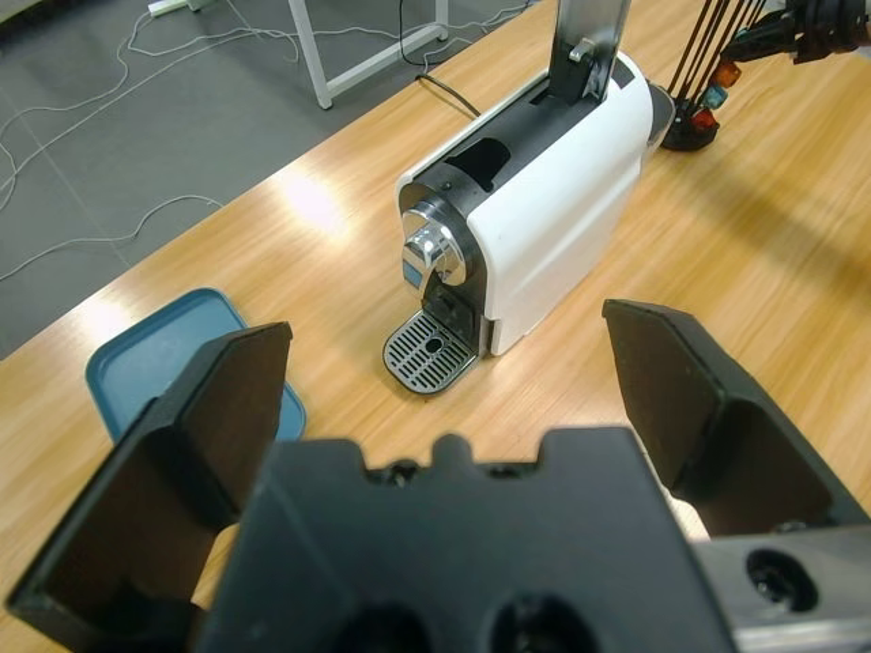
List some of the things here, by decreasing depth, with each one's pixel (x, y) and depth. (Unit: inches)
blue plastic tray: [138, 365], 17.8 in
white coffee machine: [502, 221], 10.1 in

